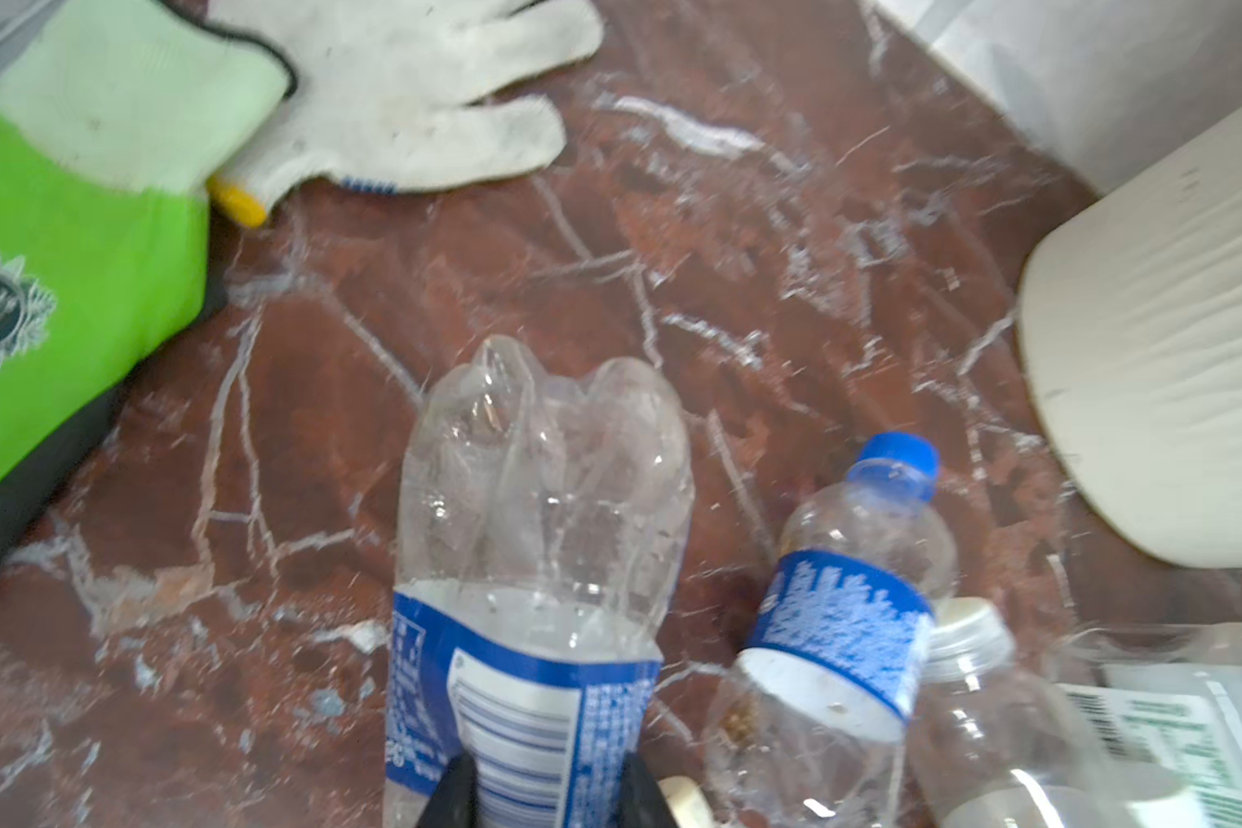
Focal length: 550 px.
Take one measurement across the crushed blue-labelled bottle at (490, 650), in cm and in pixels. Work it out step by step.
True span ≈ 4.6 cm
Opposite edges: (392, 634), (655, 679)
Apparent span = √((655 − 392)² + (679 − 634)²) = 267 px
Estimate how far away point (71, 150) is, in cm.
18.3
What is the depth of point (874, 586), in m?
0.192
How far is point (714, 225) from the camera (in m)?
0.282
